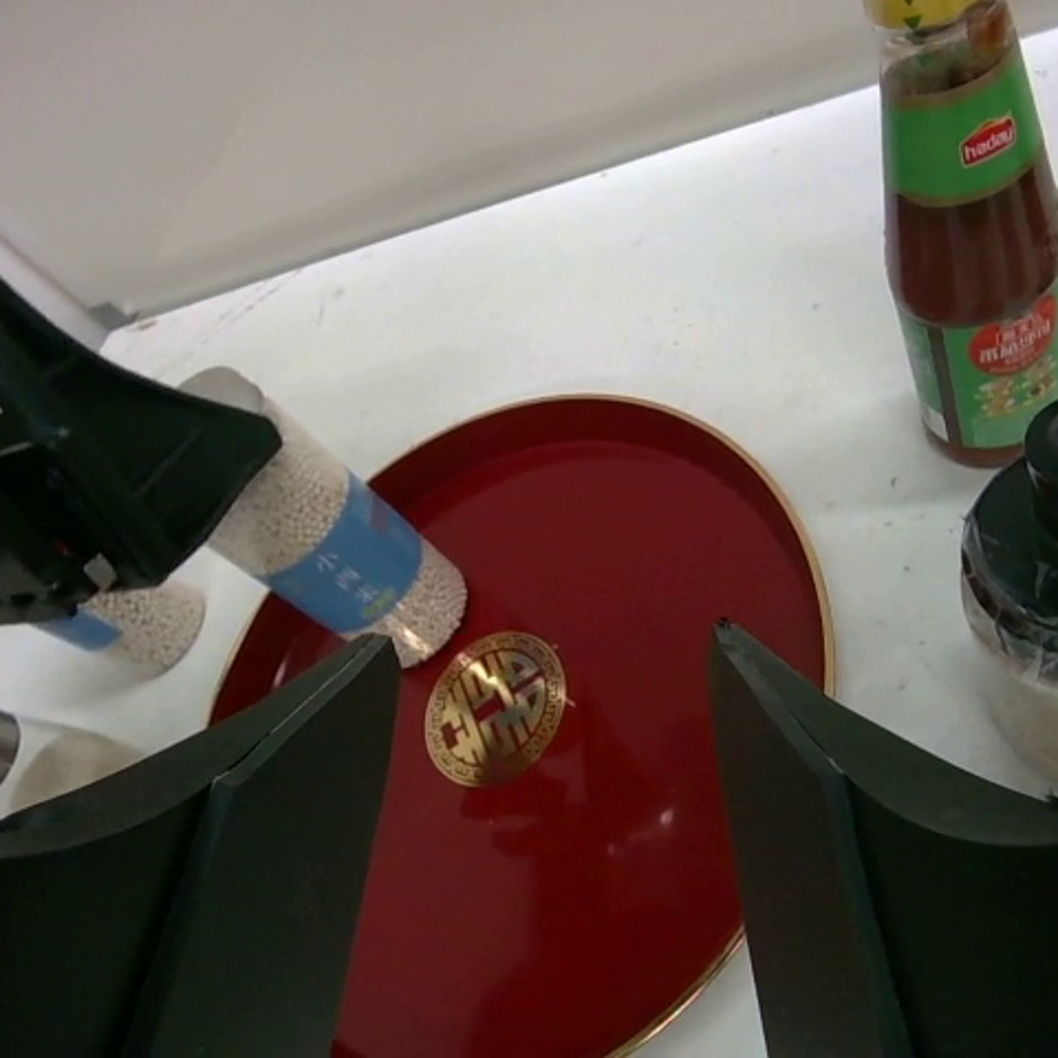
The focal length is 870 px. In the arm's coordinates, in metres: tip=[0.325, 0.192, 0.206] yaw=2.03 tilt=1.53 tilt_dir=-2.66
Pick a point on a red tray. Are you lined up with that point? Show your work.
Red tray: at (547, 913)
Going straight down, the gripper lands at: (824, 898)
Gap right in the picture ≈ -0.100 m
Gap up in the picture ≈ 0.007 m
Picture right, in the arm's axes = (cos(yaw), sin(yaw)) = (cos(2.03), sin(2.03)) = (-0.443, 0.896)
Picture up, in the arm's axes = (-sin(yaw), cos(yaw)) = (-0.896, -0.443)
Move = gap right × picture right + gap up × picture up = -0.100 × (-0.443, 0.896) + 0.007 × (-0.896, -0.443) = (0.038, -0.093) m
Goal = tip + move = (0.325, 0.192) + (0.038, -0.093) = (0.363, 0.099) m
Length of the move = √(0.038² + (-0.093)²) = 0.100 m
Lined up (within 0.02 m)? 0.100 ≥ 0.02, so no
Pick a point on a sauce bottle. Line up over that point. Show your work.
Sauce bottle: at (975, 219)
Going straight down, the gripper lands at: (824, 898)
Gap right in the picture ≈ 0.100 m
Gap up in the picture ≈ 0.140 m
Picture right, in the arm's axes = (cos(yaw), sin(yaw)) = (cos(2.03), sin(2.03)) = (-0.443, 0.896)
Picture up, in the arm's axes = (-sin(yaw), cos(yaw)) = (-0.896, -0.443)
Move = gap right × picture right + gap up × picture up = 0.100 × (-0.443, 0.896) + 0.140 × (-0.896, -0.443) = (-0.170, 0.028) m
Goal = tip + move = (0.325, 0.192) + (-0.170, 0.028) = (0.155, 0.220) m
Length of the move = √((-0.170)² + 0.028²) = 0.172 m
Already lined up (within 0.02 m)? 0.172 ≥ 0.02, so no
